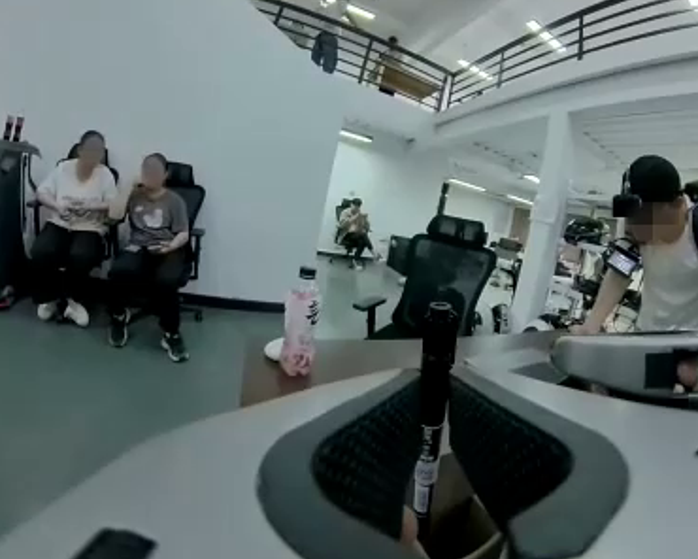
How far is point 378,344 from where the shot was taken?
2.502 feet

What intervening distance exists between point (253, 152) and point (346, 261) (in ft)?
10.122

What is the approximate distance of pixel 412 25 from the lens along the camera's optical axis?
16.148 ft

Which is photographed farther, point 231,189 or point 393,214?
point 393,214

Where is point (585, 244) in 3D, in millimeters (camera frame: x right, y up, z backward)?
(1860, 221, -1748)

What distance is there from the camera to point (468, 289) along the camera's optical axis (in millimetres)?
1465

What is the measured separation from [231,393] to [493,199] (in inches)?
235.49

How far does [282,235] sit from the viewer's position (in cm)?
247.7

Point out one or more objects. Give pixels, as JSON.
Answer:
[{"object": "black pen", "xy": [434, 355]}]

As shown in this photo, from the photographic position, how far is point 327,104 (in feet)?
7.328

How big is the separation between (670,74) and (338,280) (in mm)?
4200

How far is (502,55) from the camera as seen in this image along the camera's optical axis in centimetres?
262.6

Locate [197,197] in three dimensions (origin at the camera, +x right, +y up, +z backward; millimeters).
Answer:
(-1172, 575, -2101)

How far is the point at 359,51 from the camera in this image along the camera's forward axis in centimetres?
355.6

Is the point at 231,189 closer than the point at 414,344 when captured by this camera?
No

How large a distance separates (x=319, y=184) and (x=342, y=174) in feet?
8.327

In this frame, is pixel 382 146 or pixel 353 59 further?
pixel 382 146

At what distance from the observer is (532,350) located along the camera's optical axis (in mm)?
769
